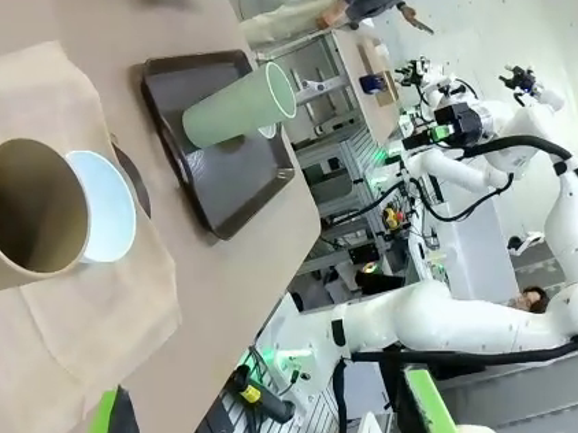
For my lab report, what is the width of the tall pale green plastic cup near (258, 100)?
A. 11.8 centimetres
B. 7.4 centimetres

B

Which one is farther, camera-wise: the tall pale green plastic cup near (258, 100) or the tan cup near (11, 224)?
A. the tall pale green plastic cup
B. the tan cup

A

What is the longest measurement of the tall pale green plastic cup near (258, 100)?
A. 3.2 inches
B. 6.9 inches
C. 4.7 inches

B

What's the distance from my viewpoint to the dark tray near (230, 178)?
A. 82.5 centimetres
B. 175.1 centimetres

A

